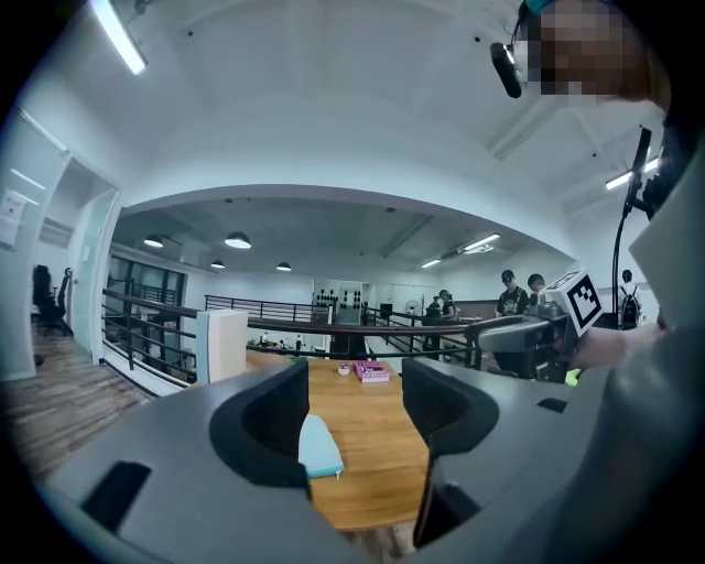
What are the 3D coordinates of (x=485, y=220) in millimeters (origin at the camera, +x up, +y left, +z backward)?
(671, -1478, -1534)

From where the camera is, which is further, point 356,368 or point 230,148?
point 230,148

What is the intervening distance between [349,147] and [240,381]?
75.87 inches

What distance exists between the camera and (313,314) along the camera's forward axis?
248.42 inches

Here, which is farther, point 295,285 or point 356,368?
point 295,285

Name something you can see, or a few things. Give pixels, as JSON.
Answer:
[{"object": "pouch", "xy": [321, 446]}]

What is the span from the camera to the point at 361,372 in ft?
2.766

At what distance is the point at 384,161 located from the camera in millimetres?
1429

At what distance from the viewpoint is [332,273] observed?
611.6cm

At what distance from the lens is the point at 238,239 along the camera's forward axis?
103.39 inches

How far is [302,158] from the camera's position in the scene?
4.311 feet

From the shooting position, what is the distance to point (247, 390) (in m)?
0.049

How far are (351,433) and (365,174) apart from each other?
1742 millimetres

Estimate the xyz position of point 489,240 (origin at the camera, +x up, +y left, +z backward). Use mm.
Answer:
(1017, -3481, -3526)

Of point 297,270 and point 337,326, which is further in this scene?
point 297,270

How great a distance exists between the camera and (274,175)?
4.105 feet

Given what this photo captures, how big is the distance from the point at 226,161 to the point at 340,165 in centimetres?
119.9

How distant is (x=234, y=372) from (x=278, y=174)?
1524 millimetres
